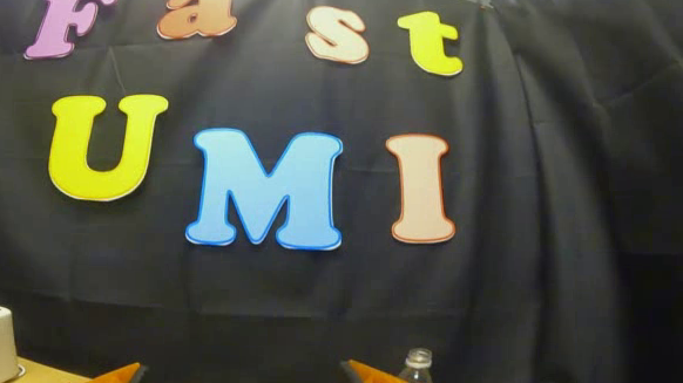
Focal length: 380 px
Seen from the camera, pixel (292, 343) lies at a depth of 71.8 cm.
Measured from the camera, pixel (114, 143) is 71.8 cm away.
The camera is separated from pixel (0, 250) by 61.1 cm.
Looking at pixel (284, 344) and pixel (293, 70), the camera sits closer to pixel (284, 344).
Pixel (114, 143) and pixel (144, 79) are 18.9 cm apart.
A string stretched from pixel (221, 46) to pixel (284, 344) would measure 77.3 cm.
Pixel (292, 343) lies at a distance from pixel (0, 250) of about 71.7 cm.
